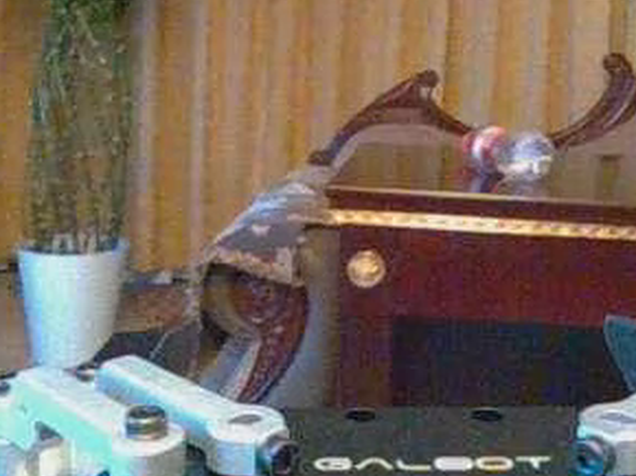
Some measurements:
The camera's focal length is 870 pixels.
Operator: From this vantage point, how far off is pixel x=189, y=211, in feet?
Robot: Approximately 10.6ft.
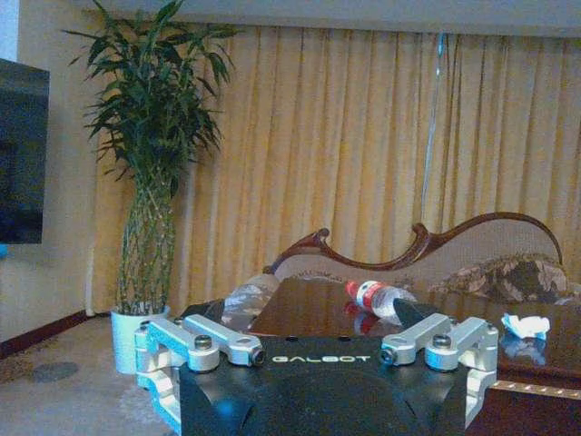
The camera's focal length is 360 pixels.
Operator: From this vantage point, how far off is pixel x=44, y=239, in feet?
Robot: Approximately 7.4ft.
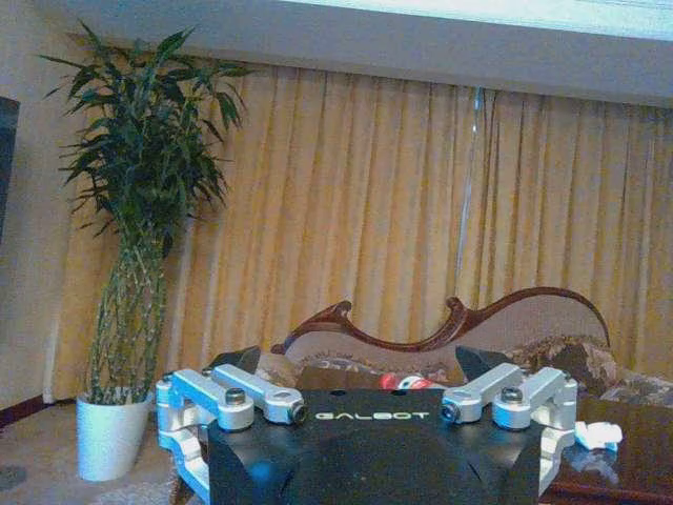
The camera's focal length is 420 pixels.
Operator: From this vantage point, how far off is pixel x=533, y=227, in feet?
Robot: Approximately 8.7ft.
